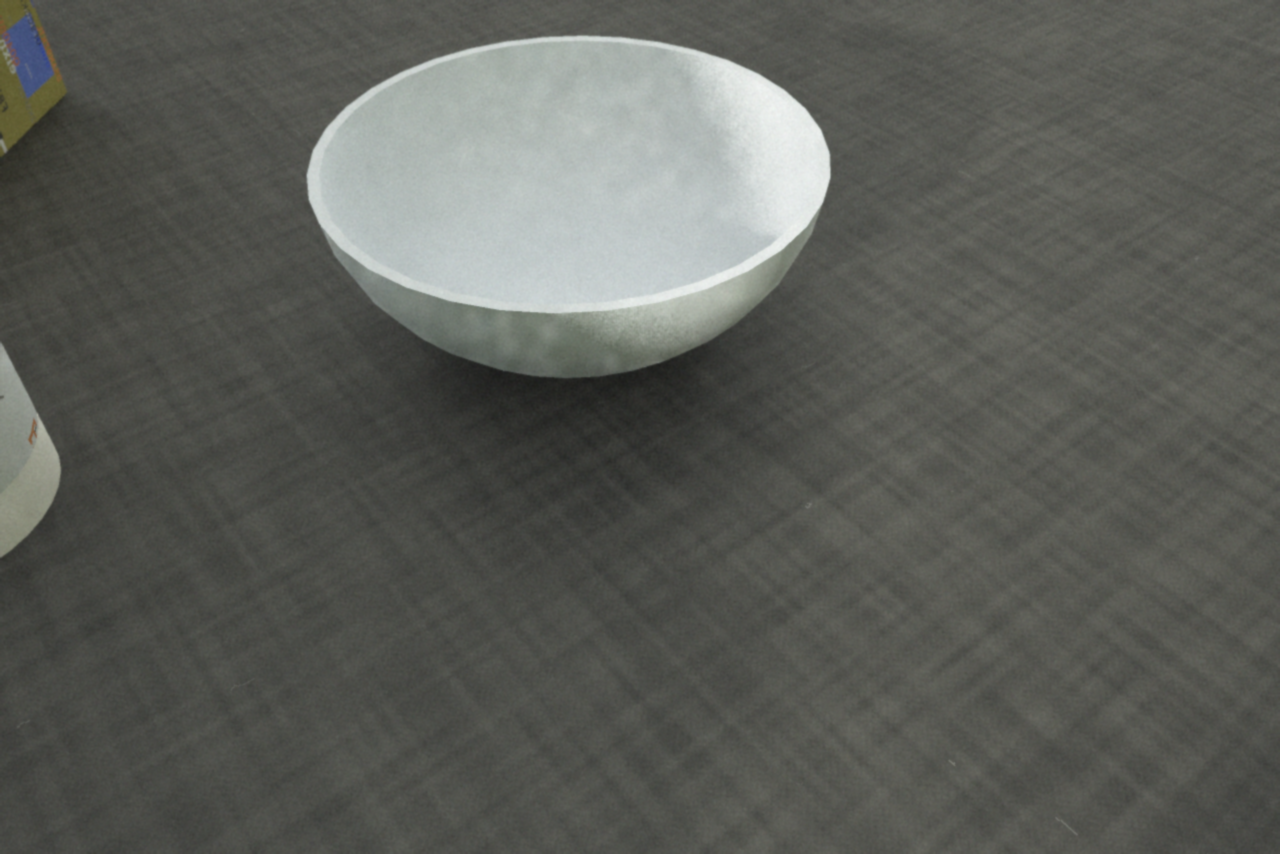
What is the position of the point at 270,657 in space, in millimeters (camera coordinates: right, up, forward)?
(-79, -49, 240)

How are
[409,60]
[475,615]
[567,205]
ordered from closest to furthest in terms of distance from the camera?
1. [475,615]
2. [567,205]
3. [409,60]

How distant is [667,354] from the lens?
10.85 inches

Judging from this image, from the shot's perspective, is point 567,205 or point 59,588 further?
point 567,205

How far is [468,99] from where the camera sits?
34.2 cm

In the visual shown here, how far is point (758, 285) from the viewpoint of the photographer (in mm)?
268

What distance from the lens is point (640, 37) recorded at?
1.478 feet

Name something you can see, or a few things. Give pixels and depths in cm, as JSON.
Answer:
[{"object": "bowl", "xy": [570, 200], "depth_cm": 35.3}]

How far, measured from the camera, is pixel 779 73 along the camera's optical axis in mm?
428

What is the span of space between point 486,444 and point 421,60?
0.705 feet

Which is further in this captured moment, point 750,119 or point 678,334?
point 750,119

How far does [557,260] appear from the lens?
0.336 meters

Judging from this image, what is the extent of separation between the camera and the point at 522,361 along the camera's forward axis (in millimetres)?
267

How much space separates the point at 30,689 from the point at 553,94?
0.220 meters

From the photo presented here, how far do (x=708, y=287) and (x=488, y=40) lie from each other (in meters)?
0.242

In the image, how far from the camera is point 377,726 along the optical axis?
0.228 m

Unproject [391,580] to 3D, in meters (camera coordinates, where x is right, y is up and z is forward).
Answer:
(-0.056, -0.035, 0.255)

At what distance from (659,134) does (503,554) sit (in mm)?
154
